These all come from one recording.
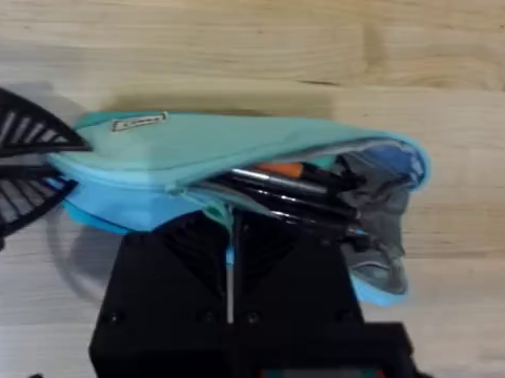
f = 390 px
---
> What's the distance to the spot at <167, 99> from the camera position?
about 27.1 cm
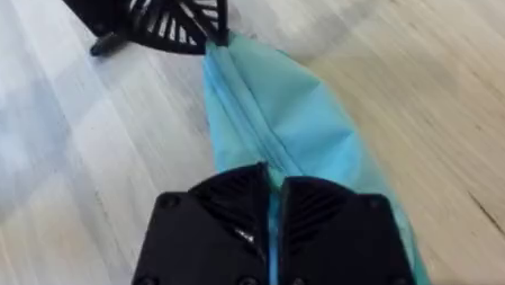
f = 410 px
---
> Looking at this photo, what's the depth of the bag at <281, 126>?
about 23.8 cm
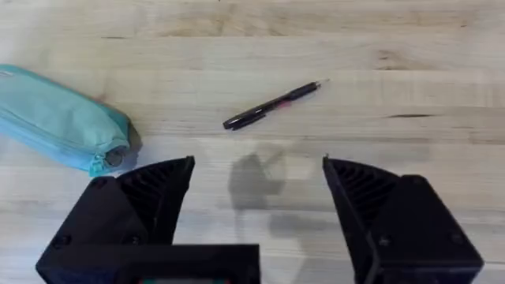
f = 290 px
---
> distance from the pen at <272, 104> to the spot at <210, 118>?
about 8.3 cm
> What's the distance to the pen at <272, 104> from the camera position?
about 36.7 cm
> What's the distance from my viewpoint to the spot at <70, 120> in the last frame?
about 32.9 cm
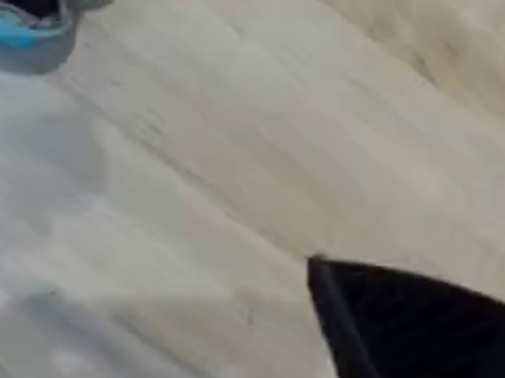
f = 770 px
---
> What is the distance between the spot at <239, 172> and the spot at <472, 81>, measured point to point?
about 15.7 cm
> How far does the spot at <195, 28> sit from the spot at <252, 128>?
about 6.8 cm
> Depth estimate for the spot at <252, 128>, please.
about 46.1 cm
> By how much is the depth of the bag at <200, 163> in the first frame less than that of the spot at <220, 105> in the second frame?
4.7 cm
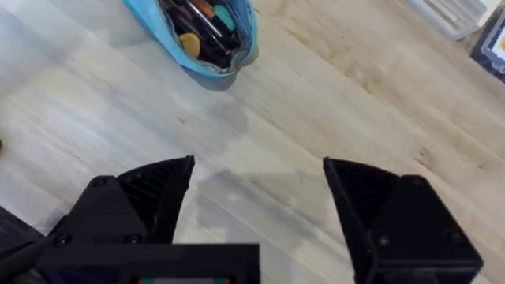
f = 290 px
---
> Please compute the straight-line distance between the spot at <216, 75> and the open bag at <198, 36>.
about 7.6 cm
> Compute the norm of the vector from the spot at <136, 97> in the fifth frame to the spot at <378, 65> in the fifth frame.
about 38.7 cm
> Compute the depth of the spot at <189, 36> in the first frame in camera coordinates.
about 27.0 cm
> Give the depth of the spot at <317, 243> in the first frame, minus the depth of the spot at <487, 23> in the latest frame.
-33.0 cm
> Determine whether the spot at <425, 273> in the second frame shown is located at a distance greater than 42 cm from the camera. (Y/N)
N
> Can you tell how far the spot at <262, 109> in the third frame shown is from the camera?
about 36.7 cm
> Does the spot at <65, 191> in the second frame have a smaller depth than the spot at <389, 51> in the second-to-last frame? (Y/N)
Y
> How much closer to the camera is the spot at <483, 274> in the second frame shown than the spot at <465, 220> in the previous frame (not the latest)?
24.4 cm
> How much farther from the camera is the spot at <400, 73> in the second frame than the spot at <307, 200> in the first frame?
6.7 cm
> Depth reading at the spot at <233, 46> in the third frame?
about 38.6 cm
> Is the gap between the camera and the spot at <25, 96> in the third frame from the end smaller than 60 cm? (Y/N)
Y
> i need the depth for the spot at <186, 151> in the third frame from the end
about 38.0 cm
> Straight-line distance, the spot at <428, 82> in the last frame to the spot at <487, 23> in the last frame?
about 15.2 cm
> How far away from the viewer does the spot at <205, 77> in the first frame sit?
about 27.5 cm
